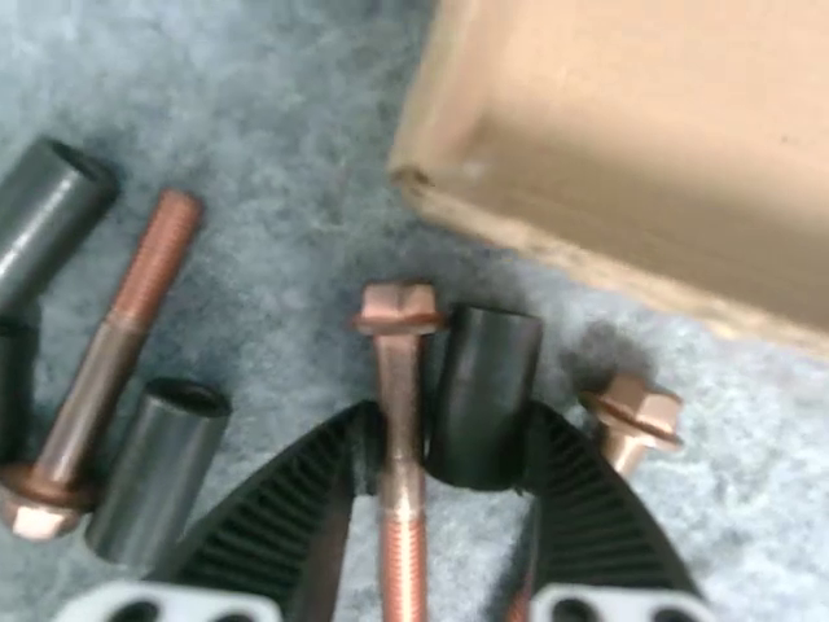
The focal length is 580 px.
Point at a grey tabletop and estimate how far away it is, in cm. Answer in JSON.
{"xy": [261, 78], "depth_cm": 12.1}
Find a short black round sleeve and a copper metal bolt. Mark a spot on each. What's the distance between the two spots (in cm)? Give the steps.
Short black round sleeve: at (482, 390), depth ≈ 11.0 cm
Copper metal bolt: at (395, 442), depth ≈ 11.7 cm
Offset in the image plane ≈ 2.0 cm
Depth offset = 11.7 − 11.0 = 0.7 cm
Distance = √(offset in the image plane² + depth offset²) = √(2.0² + 0.7²) = 2.1 cm
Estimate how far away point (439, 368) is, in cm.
12.3
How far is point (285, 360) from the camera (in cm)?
12.4
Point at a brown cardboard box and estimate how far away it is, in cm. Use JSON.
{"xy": [648, 144], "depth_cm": 11.7}
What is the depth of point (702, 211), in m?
0.117
